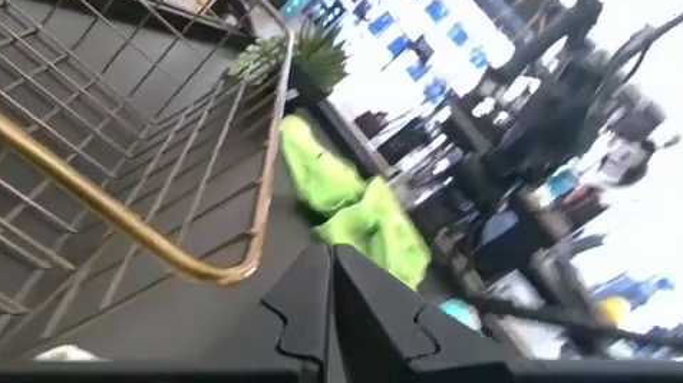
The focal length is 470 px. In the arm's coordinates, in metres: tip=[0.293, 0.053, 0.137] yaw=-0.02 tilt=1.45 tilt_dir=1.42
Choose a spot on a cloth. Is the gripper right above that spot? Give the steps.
Cloth: at (369, 225)
Where the gripper would land: below the image
Gap right in the image ≈ 0.208 m
Gap up in the image ≈ 0.324 m
Image right, in the arm's axes = (cos(yaw), sin(yaw)) = (cos(-0.02), sin(-0.02)) = (1.000, -0.020)
Image up, in the arm's axes = (-sin(yaw), cos(yaw)) = (0.020, 1.000)
Move = gap right × image right + gap up × image up = 0.208 × (1.000, -0.020) + 0.324 × (0.020, 1.000) = (0.214, 0.320) m
Target = tip + move = (0.293, 0.053) + (0.214, 0.320) = (0.507, 0.373) m
Length of the move = √(0.214² + 0.320²) = 0.385 m
Lined up (within 0.02 m)? 0.385 ≥ 0.02, so no
